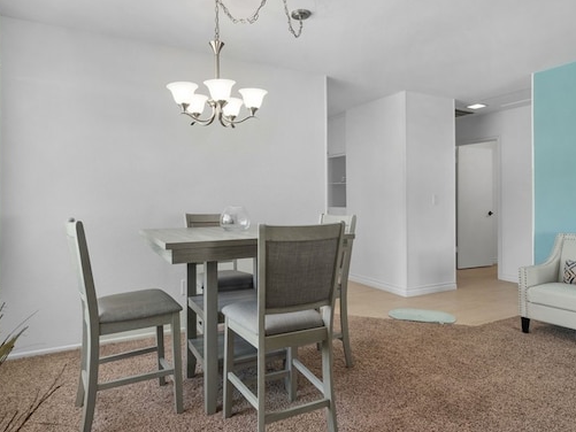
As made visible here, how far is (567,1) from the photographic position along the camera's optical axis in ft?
8.72

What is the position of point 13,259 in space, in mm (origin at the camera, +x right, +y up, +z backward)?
(-2007, -313, -3011)

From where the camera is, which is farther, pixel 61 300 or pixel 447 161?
pixel 447 161

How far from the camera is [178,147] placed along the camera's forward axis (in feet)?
11.6

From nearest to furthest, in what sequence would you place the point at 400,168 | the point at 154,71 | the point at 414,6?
the point at 414,6, the point at 154,71, the point at 400,168

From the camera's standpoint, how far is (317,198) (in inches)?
165

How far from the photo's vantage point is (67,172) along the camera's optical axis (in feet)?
10.4

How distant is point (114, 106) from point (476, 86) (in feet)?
12.7

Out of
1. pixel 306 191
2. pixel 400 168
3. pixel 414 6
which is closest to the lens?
pixel 414 6

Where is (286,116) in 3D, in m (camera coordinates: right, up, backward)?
(-0.01, 0.99, -4.01)

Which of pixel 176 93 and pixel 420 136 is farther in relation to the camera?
pixel 420 136

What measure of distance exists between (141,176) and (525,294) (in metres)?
3.43

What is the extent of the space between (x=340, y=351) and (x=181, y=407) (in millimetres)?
1308

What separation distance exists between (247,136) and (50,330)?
7.44 feet

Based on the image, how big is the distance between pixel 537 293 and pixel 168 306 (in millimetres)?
2992

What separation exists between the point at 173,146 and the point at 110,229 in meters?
0.86

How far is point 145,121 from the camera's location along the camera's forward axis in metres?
3.40

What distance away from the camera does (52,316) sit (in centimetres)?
314

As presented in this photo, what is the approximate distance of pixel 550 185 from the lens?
406 cm

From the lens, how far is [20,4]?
2763 millimetres

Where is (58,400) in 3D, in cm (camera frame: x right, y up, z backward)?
(-130, -104, -234)

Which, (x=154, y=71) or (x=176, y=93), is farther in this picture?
(x=154, y=71)

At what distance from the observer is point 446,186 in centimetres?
517
